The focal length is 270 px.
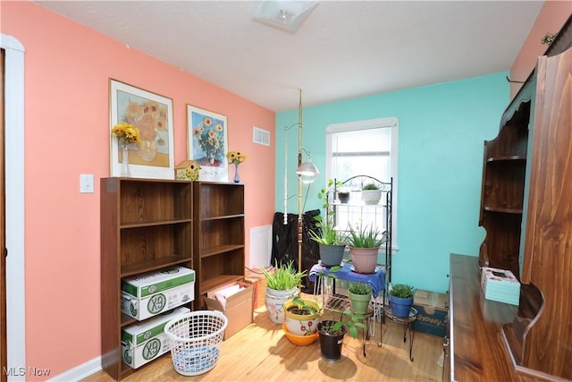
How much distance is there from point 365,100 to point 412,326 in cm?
240

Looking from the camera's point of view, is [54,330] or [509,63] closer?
[54,330]

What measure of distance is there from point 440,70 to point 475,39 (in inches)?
19.2

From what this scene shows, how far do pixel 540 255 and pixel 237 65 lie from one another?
2.36m

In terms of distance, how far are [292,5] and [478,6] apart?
3.58 feet

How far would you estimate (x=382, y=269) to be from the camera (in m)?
2.59

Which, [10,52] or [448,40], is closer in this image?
[10,52]

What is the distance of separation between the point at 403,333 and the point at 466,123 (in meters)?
2.07

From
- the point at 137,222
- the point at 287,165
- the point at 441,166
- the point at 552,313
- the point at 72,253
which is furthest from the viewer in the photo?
the point at 287,165

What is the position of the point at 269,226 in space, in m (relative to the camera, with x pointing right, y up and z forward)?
(-0.23, -0.49, 3.67)

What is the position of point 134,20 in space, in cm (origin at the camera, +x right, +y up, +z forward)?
(-99, 111, 174)

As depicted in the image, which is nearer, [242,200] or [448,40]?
[448,40]

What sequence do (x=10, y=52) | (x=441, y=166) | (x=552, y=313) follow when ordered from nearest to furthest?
(x=552, y=313) < (x=10, y=52) < (x=441, y=166)

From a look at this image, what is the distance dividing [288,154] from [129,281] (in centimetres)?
242

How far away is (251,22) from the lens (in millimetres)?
1750

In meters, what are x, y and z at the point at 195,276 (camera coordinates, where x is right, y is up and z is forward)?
(-0.80, -0.75, 2.35)

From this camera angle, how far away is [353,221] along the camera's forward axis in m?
3.25

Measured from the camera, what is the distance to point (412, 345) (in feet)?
7.38

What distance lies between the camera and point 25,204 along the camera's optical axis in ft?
5.21

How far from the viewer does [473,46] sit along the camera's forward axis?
199cm

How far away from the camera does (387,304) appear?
265 centimetres

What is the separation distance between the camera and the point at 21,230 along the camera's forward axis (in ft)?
5.17

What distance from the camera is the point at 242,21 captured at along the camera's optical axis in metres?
1.74
